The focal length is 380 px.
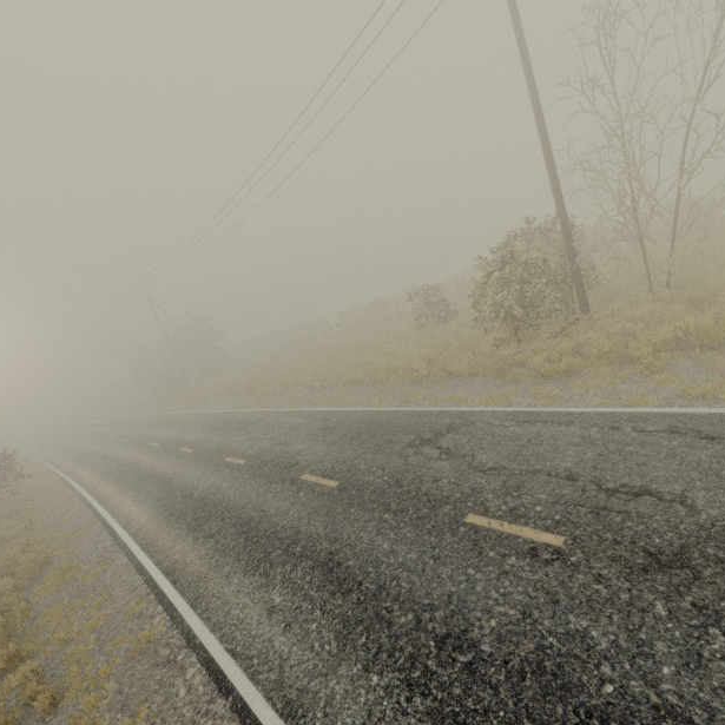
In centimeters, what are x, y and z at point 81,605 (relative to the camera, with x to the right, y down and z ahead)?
(-664, 576, 887)

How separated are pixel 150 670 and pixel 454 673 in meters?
5.28

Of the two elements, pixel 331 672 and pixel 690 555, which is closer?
pixel 690 555

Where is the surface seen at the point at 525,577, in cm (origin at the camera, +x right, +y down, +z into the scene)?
(208, 275, 477)

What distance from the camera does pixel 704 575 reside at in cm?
396

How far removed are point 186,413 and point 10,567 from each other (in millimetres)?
13776

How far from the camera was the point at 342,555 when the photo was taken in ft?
21.3

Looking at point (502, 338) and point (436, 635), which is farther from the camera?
point (502, 338)

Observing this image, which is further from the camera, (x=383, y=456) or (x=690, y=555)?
(x=383, y=456)

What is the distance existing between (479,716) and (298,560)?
156 inches

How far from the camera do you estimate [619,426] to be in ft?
22.5

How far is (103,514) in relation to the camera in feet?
44.8

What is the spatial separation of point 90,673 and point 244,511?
150 inches

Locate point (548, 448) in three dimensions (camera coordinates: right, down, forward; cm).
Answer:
(347, 161, 699)

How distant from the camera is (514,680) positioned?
150 inches

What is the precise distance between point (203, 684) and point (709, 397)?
970 cm

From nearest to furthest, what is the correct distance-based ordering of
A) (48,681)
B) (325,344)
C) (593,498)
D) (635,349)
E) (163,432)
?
(593,498) < (48,681) < (635,349) < (163,432) < (325,344)

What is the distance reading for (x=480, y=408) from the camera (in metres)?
9.67

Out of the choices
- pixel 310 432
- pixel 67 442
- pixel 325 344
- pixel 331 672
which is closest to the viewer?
pixel 331 672

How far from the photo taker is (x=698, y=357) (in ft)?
26.9

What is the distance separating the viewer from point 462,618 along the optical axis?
4.61 metres

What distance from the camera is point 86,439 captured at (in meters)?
32.7
